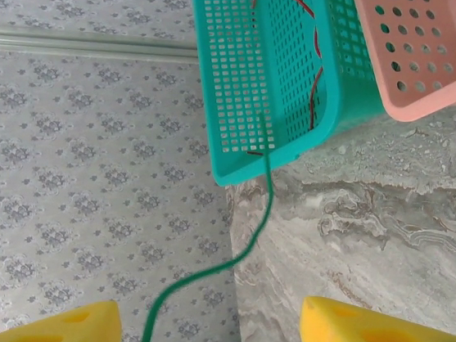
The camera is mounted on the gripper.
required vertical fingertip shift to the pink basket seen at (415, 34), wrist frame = 7.8 cm up
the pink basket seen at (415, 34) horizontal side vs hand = right
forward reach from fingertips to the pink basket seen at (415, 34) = 18.2 cm
